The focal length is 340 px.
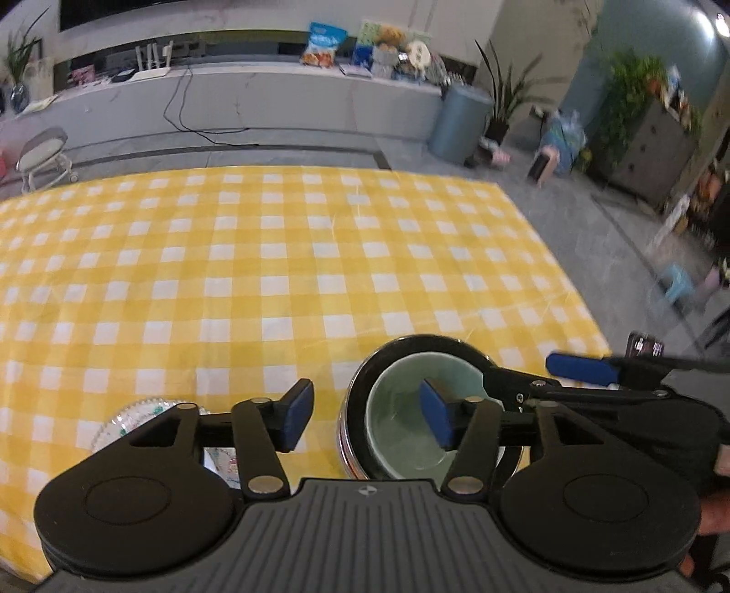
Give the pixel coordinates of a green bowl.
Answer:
(406,424)

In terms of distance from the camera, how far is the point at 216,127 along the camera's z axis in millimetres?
1343

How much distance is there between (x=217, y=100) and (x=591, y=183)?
8.345 feet

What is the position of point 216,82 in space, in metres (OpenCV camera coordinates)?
(-0.661, -0.982, 1.168)

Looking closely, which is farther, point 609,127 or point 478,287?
point 609,127

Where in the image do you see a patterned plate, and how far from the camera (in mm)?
(137, 411), 218 mm

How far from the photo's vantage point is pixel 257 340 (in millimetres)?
304

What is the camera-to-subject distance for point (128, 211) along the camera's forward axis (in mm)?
373

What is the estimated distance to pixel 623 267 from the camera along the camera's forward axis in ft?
4.504

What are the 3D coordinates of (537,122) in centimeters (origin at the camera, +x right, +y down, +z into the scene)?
(117.1, -125.6, 188.8)

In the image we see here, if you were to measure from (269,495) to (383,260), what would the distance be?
36.3 cm

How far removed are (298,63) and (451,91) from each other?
0.758 meters

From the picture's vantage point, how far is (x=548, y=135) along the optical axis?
5.987 ft

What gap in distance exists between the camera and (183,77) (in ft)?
3.594

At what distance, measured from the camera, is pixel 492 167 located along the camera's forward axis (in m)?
1.644

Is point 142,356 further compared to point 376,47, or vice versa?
point 376,47

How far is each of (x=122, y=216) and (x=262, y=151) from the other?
1.043 metres

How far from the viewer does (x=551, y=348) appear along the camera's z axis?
1.232ft

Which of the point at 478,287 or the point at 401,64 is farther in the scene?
the point at 401,64

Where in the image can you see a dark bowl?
[411, 349]
